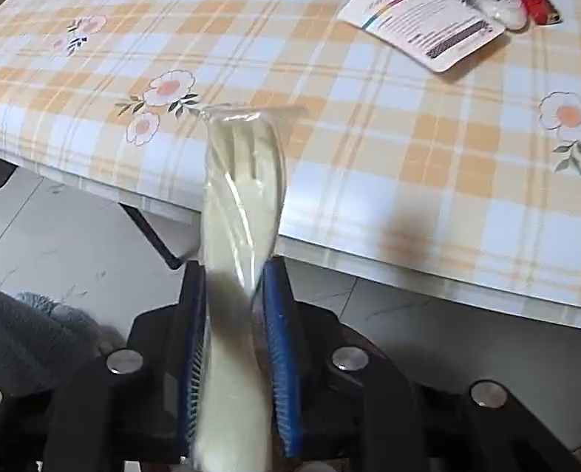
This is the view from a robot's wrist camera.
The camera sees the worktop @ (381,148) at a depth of 9.4 inches.
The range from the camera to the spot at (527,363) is 23.6 inches.
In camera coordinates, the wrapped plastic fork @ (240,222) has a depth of 5.4 inches.
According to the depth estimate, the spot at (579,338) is 23.2 inches from the camera.
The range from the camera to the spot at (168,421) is 2.7 inches.
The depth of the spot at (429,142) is 9.2 inches.
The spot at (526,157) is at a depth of 8.5 inches.
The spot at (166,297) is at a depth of 30.9 inches.
